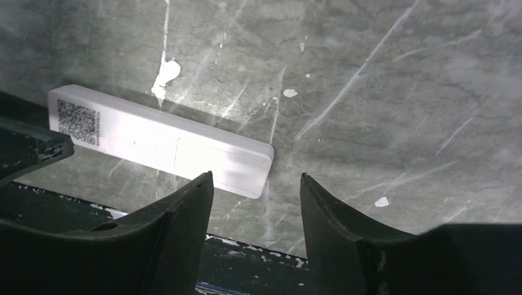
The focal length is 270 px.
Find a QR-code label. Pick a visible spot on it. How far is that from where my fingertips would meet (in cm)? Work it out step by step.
Where the fingertips would meet: at (255, 179), depth ≈ 14.9 cm
QR-code label: at (79, 118), depth ≈ 17.1 cm
Ahead = object depth − fingertip depth = 17.1 − 14.9 = 2.2 cm
Right of the fingertips ≈ -11.5 cm
Down from the fingertips ≈ -3.7 cm
Distance = √(ahead² + right² + down²) = √(2.2² + (-11.5)² + (-3.7)²) = 12.3 cm
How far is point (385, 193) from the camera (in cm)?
19.4
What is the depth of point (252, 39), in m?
0.16
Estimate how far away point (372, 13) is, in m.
0.15
